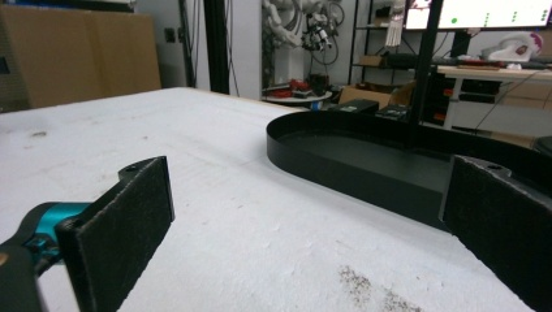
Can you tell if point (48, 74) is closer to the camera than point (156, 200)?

No.

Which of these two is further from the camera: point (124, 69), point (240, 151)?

point (124, 69)

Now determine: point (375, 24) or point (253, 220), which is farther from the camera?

point (375, 24)

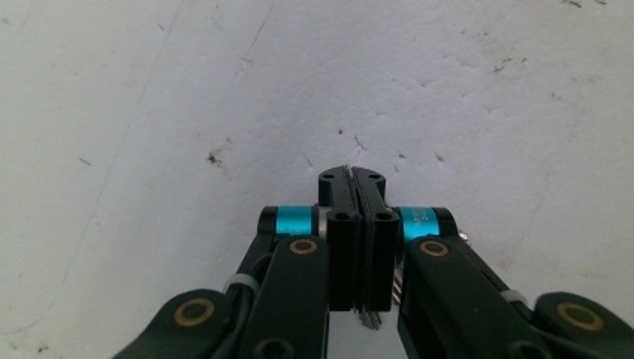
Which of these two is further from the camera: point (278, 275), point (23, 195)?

point (23, 195)

